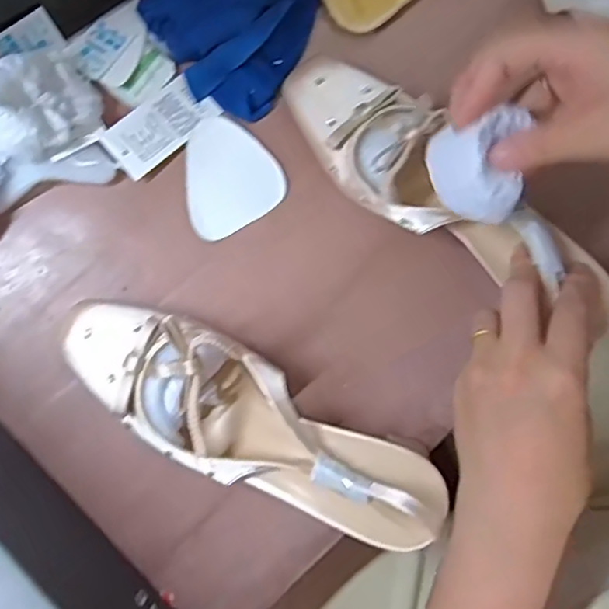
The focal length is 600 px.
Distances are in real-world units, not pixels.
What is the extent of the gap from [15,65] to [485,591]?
406 millimetres

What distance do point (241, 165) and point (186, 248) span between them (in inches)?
2.76

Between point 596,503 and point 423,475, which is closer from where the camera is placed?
point 423,475

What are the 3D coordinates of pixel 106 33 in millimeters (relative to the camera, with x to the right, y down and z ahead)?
(-147, -200, 409)

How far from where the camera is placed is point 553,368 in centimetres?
29.8

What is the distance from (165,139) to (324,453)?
23.1cm

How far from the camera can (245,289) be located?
0.414 meters

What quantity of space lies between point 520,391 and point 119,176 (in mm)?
284

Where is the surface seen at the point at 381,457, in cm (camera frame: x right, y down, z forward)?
(4.1, 8.0, 34.4)

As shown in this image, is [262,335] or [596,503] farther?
[596,503]

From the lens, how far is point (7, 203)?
0.401 metres

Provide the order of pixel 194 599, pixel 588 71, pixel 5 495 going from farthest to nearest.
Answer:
pixel 194 599 > pixel 5 495 > pixel 588 71

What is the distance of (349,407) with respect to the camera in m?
0.408

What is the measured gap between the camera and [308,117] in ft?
1.270

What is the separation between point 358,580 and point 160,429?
0.627ft

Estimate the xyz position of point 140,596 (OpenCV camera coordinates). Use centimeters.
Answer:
(-9.5, 16.3, 36.6)

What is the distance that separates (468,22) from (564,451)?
0.304 meters

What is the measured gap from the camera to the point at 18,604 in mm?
293

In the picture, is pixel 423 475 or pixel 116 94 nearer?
pixel 423 475

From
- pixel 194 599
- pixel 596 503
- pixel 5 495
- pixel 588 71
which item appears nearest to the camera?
pixel 588 71

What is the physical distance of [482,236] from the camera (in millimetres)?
372

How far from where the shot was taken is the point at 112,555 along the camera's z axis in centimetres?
37.7

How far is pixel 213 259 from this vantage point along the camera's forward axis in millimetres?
411
